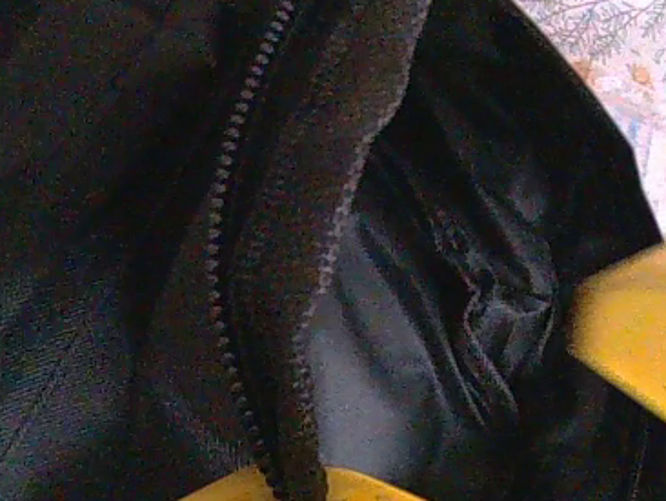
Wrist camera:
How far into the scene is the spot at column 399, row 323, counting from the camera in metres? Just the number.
0.260
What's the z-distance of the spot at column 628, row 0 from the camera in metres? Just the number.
0.422
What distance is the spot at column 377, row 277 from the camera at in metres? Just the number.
0.256
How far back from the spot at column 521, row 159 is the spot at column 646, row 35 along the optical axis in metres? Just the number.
0.169
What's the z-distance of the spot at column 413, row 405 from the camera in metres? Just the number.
0.261
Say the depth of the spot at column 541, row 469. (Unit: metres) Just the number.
0.250
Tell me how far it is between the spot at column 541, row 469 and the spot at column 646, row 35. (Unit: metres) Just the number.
0.287
